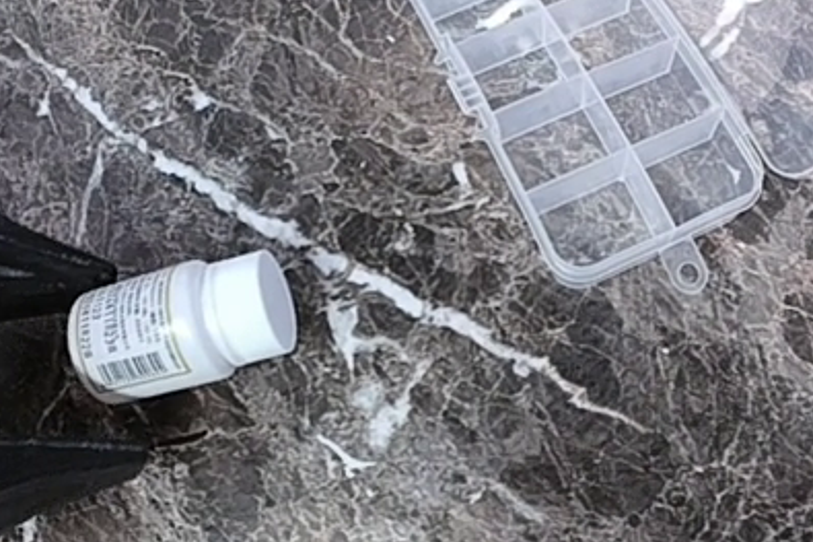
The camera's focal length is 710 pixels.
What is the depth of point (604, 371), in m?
0.18
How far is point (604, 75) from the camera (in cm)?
19.4
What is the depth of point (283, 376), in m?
0.20
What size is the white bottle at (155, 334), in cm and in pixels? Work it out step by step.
True size ~ 6.2 cm
Endpoints: (73, 358), (289, 296)
Apparent size = sqrt((289 - 73)**2 + (358 - 296)**2) = 225 px
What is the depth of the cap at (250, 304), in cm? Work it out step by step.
True size ~ 2.7 cm
Endpoints: (238, 258), (265, 360)
Apparent size = sqrt((265 - 238)**2 + (360 - 258)**2) = 106 px
Distance from the camera = focal length * true size / apparent size = 710 * 2.7 / 106 = 18.1 cm
